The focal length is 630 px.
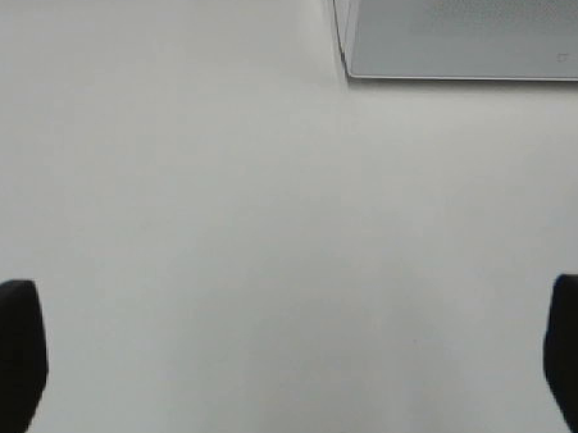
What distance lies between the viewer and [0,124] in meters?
0.488

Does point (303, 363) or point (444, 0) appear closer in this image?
point (303, 363)

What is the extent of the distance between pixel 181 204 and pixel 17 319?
33.9 centimetres

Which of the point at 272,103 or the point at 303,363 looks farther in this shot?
the point at 272,103

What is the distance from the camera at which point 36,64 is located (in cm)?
53.4

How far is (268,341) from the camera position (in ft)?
1.267

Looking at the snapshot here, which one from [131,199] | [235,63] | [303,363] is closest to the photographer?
[303,363]

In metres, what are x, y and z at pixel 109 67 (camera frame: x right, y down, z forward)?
(-0.154, -0.128, 0.536)

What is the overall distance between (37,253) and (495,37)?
37.5 centimetres

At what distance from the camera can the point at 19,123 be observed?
1.608ft

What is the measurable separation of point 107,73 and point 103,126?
0.064m

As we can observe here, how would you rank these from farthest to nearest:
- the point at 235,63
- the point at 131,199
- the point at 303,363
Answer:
the point at 235,63 > the point at 131,199 > the point at 303,363

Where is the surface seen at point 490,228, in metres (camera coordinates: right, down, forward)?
(0.140, 0.008, 0.443)

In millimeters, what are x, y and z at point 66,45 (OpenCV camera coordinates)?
(-196, -151, 551)

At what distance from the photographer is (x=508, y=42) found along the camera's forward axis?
1.638 ft

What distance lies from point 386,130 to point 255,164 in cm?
11.1

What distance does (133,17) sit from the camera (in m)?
0.582

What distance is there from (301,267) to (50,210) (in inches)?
6.96

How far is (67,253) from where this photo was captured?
41.8 cm

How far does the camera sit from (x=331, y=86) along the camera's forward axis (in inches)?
20.95

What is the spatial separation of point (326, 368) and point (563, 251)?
185 mm

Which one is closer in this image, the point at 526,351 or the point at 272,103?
the point at 526,351

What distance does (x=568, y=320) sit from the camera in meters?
0.115
